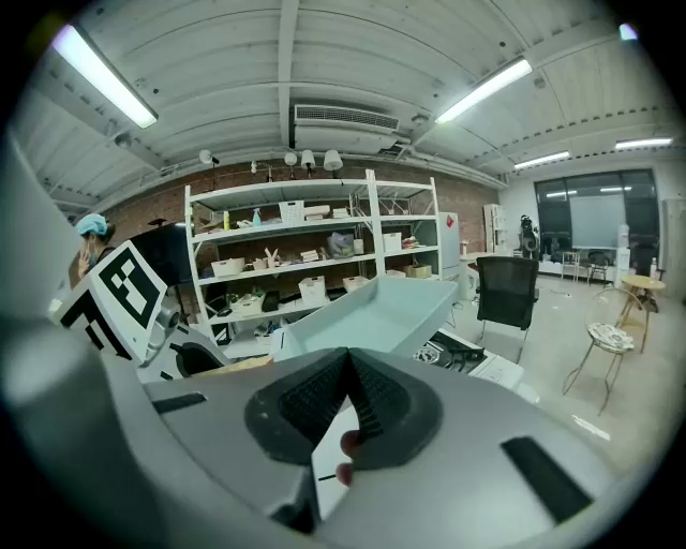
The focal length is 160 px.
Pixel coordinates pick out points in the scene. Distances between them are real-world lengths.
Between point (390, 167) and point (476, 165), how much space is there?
2329 millimetres

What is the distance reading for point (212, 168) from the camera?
178.0 centimetres

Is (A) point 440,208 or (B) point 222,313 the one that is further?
(A) point 440,208

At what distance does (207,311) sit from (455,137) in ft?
15.177

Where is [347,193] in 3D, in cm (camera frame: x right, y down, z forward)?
(2.4, -105.8, 206.9)

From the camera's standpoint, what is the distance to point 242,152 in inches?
68.77

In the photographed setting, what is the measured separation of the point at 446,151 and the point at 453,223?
1805mm

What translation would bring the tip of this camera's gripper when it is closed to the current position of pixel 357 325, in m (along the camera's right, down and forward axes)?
(0.026, 0.037, 0.154)

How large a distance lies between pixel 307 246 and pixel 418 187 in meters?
1.769

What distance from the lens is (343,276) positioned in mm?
2473

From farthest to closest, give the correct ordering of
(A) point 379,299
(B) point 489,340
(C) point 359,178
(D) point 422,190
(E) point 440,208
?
1. (E) point 440,208
2. (C) point 359,178
3. (D) point 422,190
4. (B) point 489,340
5. (A) point 379,299

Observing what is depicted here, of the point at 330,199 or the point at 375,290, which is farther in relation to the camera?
the point at 330,199

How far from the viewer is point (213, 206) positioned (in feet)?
5.362

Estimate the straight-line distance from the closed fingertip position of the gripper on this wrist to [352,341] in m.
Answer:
0.133

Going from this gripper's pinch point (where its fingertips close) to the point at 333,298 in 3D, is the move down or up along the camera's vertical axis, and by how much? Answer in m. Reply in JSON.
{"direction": "down", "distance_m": 0.248}

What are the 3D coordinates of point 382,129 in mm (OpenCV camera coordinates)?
(485, -1916, 1738)

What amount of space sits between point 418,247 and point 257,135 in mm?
2899

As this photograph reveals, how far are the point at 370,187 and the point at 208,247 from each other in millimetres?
2304

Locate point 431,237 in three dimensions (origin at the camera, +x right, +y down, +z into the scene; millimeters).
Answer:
(1327, -529, 2320)

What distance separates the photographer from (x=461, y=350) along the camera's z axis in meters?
0.328

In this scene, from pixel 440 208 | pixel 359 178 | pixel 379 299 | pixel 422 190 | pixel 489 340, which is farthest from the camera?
pixel 440 208

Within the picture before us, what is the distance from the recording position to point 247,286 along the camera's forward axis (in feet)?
6.834

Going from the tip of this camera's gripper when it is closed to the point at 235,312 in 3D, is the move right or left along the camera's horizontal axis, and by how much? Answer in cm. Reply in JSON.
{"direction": "left", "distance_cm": 125.1}

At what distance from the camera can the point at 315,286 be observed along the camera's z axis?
5.615ft

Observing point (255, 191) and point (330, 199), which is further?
point (330, 199)

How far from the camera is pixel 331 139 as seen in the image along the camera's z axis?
1.838 meters

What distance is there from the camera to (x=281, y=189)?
1.591 metres
